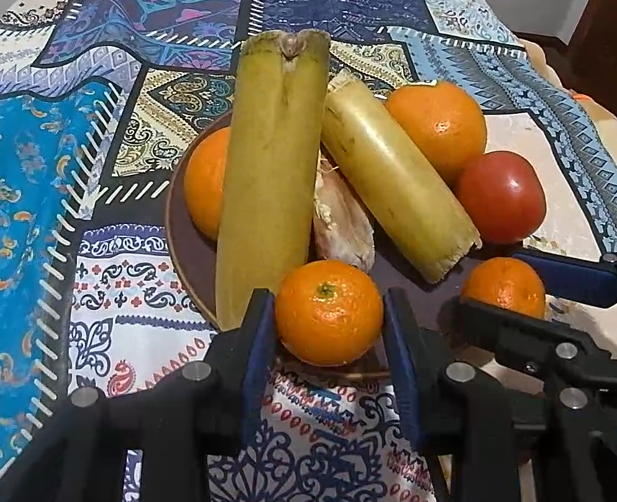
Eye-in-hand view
The camera's distance to the spot at pixel column 286, row 192 comes out to 12 cm.
Of the small mandarin located at column 329, row 312 and the dark brown plate located at column 181, row 236, the more remote from the camera is the dark brown plate.
The straight-line distance between the small mandarin located at column 329, row 312 and the dark brown plate located at column 181, row 236 is 10 cm.
Out of the spot at pixel column 26, row 134 and the spot at pixel column 287, row 341, closest to the camera is the spot at pixel column 287, row 341.
From where the picture was taken, the spot at pixel column 175, row 200 is about 19 cm away.
Looking through the camera, the spot at pixel column 316, row 330 is about 11 cm away.
The nearer to the camera, of the spot at pixel column 197, row 331 and the spot at pixel column 516, row 404, is the spot at pixel column 516, row 404.
